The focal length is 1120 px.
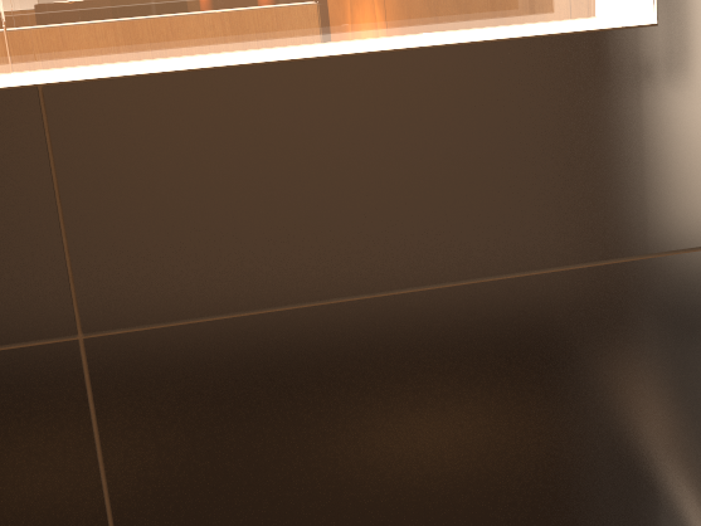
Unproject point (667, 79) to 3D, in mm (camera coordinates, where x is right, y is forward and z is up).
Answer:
(695, 2384, 401)

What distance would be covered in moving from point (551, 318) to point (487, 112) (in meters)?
0.49

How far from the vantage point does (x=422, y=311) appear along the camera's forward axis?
2.44 metres

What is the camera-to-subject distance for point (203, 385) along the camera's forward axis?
2.42 metres

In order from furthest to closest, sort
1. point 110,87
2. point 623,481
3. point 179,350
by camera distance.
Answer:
point 623,481, point 179,350, point 110,87

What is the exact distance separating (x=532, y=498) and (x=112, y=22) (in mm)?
1403

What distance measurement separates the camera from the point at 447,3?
2.29m

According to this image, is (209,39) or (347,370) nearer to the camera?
(209,39)

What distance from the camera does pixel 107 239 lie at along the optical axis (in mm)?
2320

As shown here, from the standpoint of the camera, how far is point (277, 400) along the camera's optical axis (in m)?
2.45

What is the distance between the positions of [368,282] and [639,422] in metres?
0.74

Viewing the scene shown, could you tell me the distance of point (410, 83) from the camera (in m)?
2.32

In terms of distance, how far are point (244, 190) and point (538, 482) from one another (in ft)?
3.15

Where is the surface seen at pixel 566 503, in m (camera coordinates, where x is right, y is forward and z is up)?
(0.51, 2.61, -0.56)

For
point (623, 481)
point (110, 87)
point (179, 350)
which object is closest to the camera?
point (110, 87)

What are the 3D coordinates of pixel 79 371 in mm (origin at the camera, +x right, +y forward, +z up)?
(-554, 2381, -222)

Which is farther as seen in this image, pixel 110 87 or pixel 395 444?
pixel 395 444

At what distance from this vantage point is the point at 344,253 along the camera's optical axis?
239cm

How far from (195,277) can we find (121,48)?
1.60ft

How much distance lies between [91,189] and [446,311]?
787mm

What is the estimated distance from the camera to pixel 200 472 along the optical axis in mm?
2470

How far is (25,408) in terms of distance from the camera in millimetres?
2386

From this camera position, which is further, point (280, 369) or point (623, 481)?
point (623, 481)
